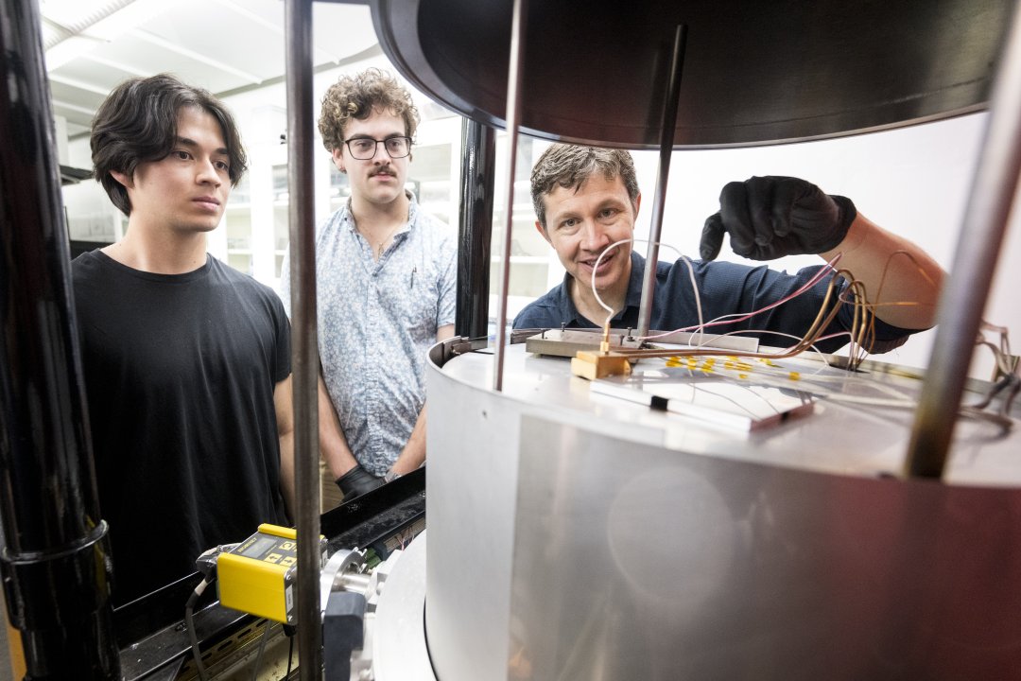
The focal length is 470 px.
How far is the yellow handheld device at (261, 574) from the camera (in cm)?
44.1
